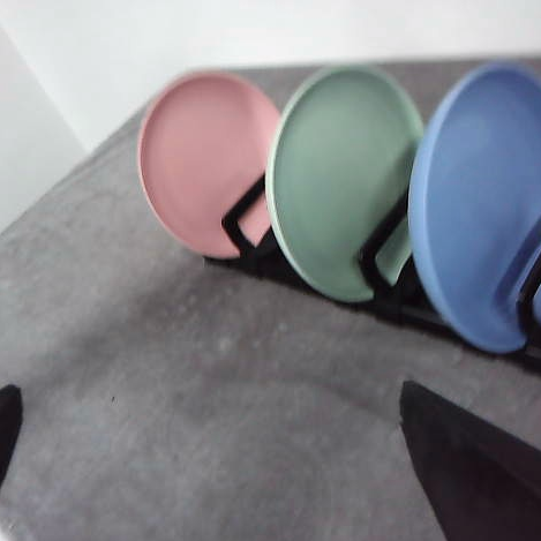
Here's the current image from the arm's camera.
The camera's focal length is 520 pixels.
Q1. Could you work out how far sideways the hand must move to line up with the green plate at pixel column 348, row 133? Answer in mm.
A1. Roughly 121 mm to the right for the green plate at pixel column 348, row 133.

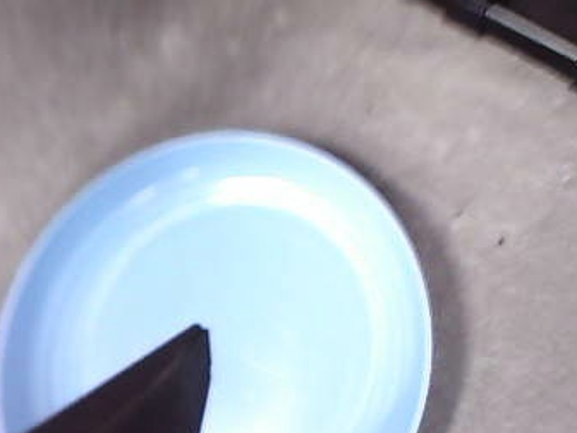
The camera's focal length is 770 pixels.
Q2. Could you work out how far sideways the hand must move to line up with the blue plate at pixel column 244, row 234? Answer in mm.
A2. Roughly 78 mm to the left for the blue plate at pixel column 244, row 234.

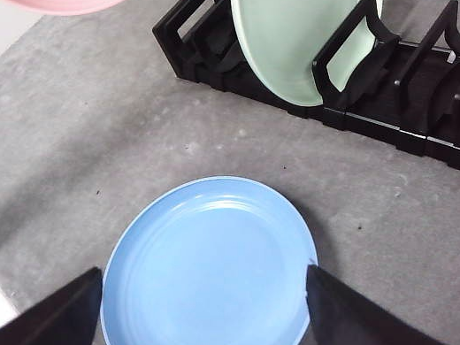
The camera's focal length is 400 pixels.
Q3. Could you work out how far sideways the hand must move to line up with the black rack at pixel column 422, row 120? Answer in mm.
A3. Roughly 189 mm to the right for the black rack at pixel column 422, row 120.

